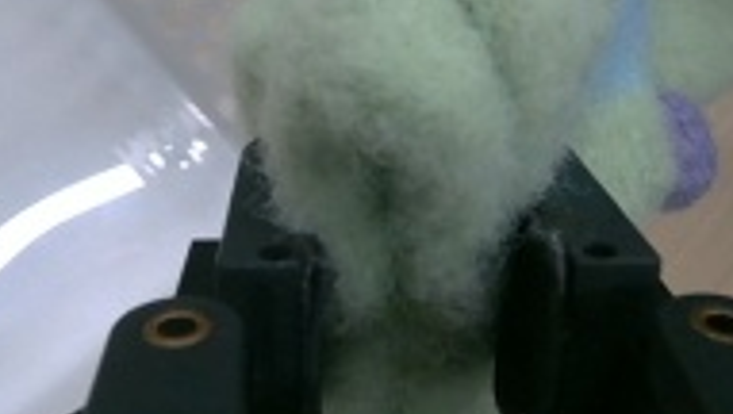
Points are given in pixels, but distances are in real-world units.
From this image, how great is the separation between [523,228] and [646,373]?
18 mm

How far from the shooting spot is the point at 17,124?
24.4cm

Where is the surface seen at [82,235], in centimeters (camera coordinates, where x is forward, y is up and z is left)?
(23.9, -0.8, 8.2)

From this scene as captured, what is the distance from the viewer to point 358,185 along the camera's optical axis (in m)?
0.077

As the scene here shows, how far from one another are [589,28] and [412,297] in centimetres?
3.1

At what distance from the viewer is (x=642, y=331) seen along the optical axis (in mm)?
74

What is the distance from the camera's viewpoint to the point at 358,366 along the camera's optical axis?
0.087 m

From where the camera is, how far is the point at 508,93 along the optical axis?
0.239ft

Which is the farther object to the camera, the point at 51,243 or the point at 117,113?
the point at 117,113

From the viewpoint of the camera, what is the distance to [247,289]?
3.00 inches

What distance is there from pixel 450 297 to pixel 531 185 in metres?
0.013

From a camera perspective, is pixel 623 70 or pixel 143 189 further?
pixel 143 189

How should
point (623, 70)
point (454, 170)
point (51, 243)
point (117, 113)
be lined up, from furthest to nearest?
point (117, 113) → point (51, 243) → point (623, 70) → point (454, 170)

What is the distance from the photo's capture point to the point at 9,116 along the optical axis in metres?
0.244

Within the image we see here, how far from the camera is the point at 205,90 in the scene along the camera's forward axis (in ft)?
0.865

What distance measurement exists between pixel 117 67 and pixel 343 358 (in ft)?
0.670

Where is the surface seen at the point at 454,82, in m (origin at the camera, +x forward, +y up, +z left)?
(0.069, 0.010, -0.007)

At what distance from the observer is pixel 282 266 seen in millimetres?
76

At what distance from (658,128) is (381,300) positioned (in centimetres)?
4.4

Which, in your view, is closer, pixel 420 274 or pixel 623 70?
pixel 420 274

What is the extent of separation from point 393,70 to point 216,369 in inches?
1.08

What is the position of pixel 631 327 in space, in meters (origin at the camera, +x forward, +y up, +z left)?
(0.074, -0.010, -0.023)

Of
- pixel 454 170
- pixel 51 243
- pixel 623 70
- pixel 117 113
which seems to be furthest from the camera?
pixel 117 113
